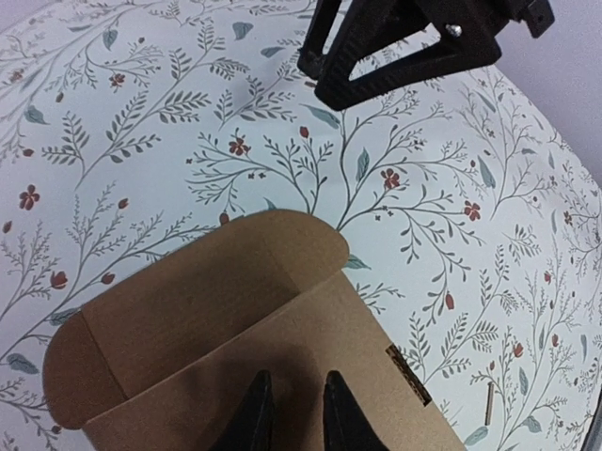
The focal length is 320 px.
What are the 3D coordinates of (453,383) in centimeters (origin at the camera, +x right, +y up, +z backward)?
(10.0, -10.5, -17.1)

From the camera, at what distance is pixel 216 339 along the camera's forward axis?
15.0cm

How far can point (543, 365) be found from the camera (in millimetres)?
191

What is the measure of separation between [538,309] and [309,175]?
8.64 inches

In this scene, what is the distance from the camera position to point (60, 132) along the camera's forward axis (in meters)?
0.17

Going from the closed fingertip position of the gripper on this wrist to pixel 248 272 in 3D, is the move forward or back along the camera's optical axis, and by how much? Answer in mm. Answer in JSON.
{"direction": "forward", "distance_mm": 76}

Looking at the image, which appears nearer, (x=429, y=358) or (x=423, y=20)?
(x=423, y=20)

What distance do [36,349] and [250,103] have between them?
0.21 m

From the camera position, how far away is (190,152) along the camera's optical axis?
190 mm

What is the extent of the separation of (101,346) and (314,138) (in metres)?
0.18

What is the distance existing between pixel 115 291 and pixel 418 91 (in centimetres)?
28.8

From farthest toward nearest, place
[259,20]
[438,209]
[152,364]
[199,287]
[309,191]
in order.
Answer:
[259,20] > [438,209] > [309,191] > [199,287] > [152,364]

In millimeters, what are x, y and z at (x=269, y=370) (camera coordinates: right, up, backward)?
(-9, -49, -96)

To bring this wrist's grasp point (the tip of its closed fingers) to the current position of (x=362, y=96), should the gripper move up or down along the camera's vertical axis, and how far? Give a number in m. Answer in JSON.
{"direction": "up", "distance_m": 0.106}

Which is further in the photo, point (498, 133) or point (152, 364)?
point (498, 133)

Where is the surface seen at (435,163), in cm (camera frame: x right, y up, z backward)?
(10.8, 4.5, -23.6)

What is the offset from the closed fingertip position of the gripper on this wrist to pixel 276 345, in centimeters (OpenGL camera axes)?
(-0.8, 1.1, -0.8)

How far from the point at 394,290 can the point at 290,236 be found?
72 mm

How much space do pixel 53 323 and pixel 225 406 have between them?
0.386 ft

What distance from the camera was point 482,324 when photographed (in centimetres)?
19.2

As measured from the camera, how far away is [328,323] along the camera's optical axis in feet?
0.35

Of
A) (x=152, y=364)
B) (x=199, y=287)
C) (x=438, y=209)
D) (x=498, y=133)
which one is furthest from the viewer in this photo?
(x=498, y=133)

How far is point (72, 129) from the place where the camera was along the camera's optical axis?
0.18 m

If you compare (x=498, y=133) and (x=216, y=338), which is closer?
(x=216, y=338)

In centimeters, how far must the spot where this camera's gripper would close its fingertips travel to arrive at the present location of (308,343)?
1.5

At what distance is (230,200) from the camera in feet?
0.60

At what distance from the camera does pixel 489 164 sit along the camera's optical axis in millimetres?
256
